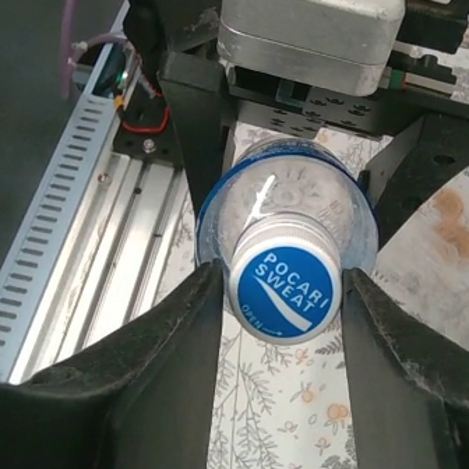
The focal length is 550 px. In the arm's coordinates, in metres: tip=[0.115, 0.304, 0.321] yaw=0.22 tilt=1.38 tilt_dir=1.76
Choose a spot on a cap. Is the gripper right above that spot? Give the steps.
Cap: at (285, 285)
Going straight down, the gripper lands at: (281, 279)
Error right in the image: about 0.000 m
Error up in the image: about -0.004 m
Image right, in the arm's axes = (cos(yaw), sin(yaw)) = (cos(0.22), sin(0.22)) = (0.976, 0.218)
Image up, in the arm's axes = (-sin(yaw), cos(yaw)) = (-0.218, 0.976)
Move = error right * image right + error up * image up = 0.000 * (0.976, 0.218) + (-0.004) * (-0.218, 0.976) = (0.001, -0.004) m
Target = tip + move = (0.115, 0.304) + (0.001, -0.004) = (0.116, 0.300) m
Length of the move = sqrt(0.001^2 + (-0.004)^2) = 0.004 m
Lined up (within 0.02 m)? 0.004 < 0.02, so yes
